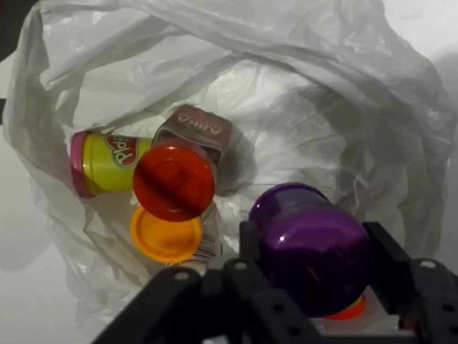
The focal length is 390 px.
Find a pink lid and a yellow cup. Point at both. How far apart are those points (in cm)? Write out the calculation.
Pink lid: at (80, 136), depth ≈ 27.1 cm
Yellow cup: at (106, 155), depth ≈ 27.2 cm
Gap across the image ≈ 2.2 cm
Depth gap = 27.2 - 27.1 = 0.1 cm
Total distance = √(gap across the image² + depth gap²) = √(2.2² + 0.1²) = 2.2 cm
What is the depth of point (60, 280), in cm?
36.5
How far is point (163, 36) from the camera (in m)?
0.234
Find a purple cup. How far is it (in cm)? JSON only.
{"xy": [315, 243], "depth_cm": 14.8}
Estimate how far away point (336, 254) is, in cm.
14.9
